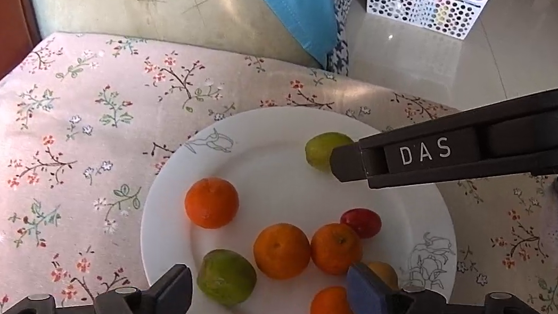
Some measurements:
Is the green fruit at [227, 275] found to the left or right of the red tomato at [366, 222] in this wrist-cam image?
Left.

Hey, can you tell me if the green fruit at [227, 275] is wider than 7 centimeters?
Nope.

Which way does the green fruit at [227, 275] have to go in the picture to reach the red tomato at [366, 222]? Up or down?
Up.

